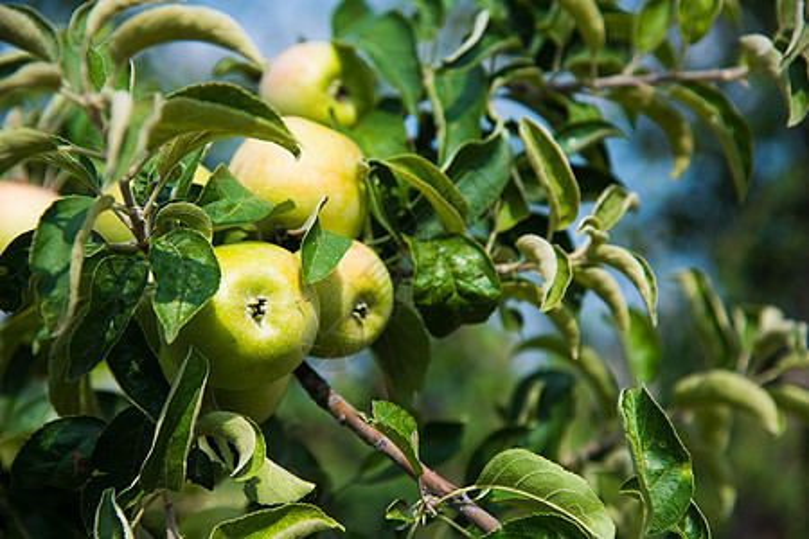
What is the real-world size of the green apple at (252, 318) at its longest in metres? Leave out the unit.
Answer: 0.074
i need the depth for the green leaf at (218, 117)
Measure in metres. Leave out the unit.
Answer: 0.460
